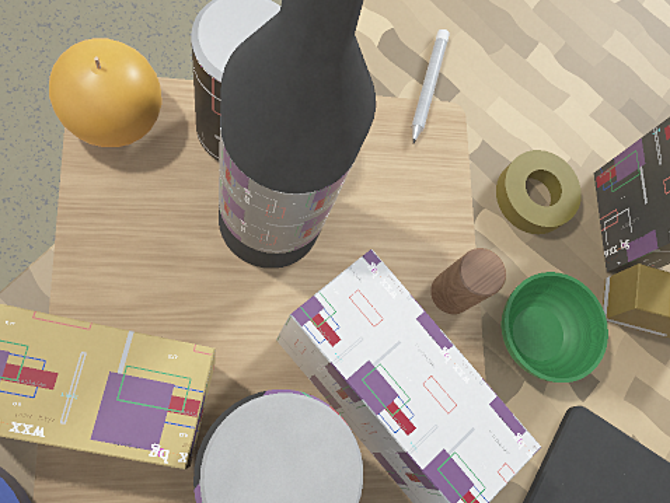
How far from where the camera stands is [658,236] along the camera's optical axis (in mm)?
479

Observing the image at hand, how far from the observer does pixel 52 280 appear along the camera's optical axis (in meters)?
0.465

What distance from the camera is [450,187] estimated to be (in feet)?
1.771

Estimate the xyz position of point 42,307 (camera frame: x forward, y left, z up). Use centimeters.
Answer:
(45.9, 19.8, -3.8)

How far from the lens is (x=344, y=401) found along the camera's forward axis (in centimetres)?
42.7

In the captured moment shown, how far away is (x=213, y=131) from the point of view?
0.464 m

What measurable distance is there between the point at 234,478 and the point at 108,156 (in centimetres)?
27.6

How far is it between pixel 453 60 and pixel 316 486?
390 mm

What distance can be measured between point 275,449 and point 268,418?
0.62 inches

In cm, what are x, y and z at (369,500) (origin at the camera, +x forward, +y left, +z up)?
(45.8, -2.4, -17.5)

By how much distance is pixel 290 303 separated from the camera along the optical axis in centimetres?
48.9

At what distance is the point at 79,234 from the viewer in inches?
18.78

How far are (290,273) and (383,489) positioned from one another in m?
0.169

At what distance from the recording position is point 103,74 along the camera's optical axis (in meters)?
0.443
